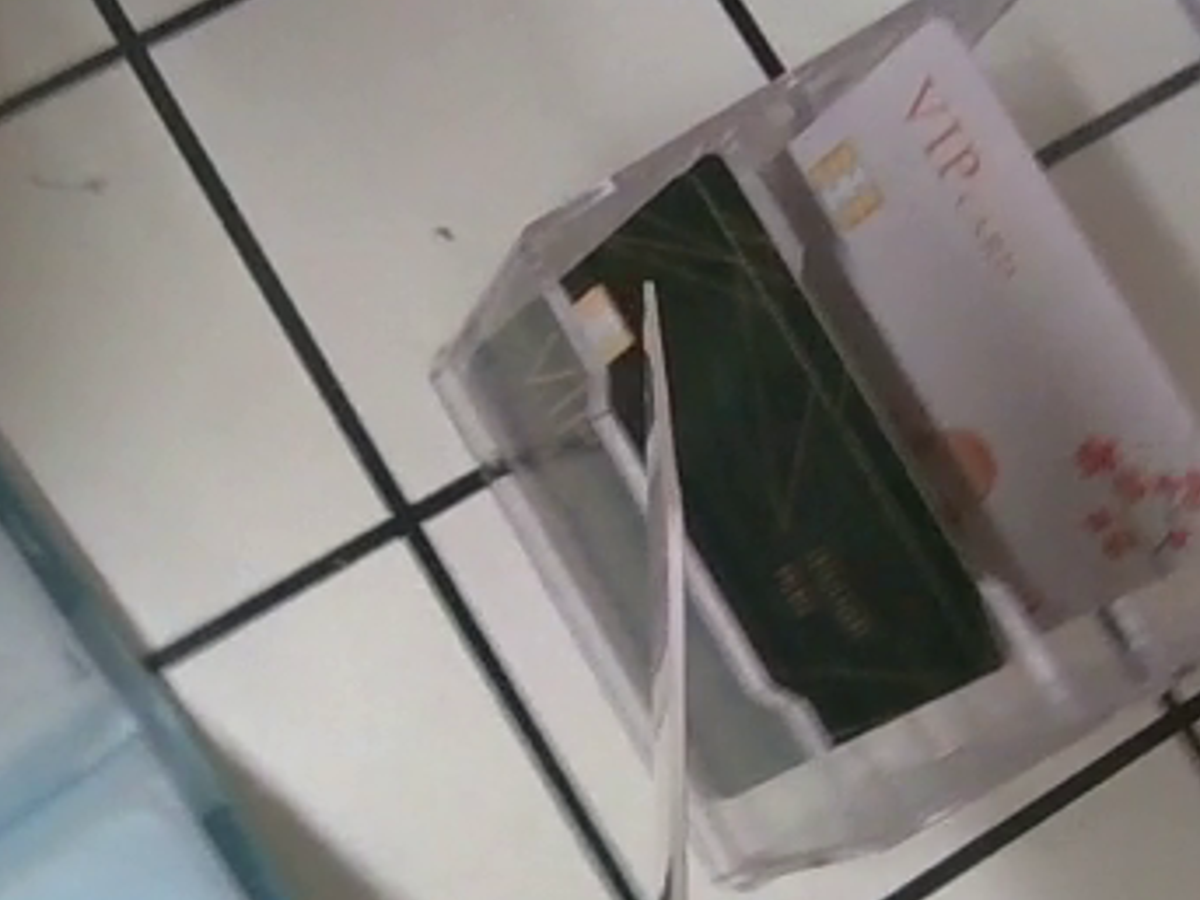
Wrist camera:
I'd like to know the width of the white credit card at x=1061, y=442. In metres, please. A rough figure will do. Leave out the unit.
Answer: 0.03
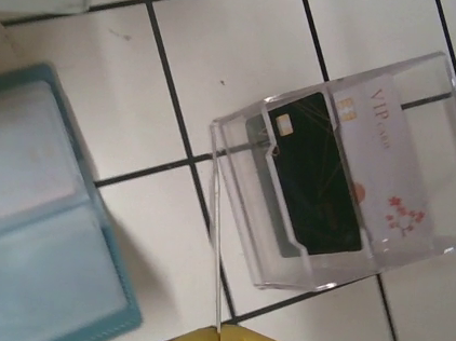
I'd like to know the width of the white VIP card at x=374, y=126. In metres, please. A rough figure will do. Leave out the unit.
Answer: 0.03
